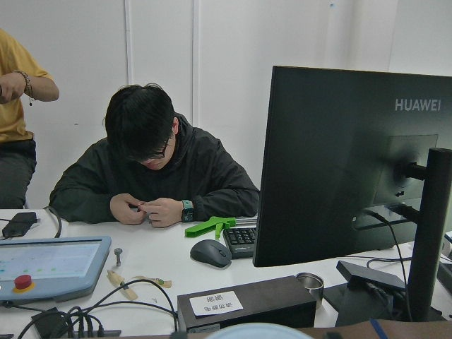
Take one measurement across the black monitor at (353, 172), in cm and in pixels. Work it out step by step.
Physical size ≈ 31.3 cm
Opposite edges: (349, 254), (360, 71)
Size in the image = √((360 - 349)² + (254 - 71)²) = 183 px
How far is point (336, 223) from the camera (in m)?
0.549
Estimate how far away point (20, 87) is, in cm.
124.8
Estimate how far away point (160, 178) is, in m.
1.101
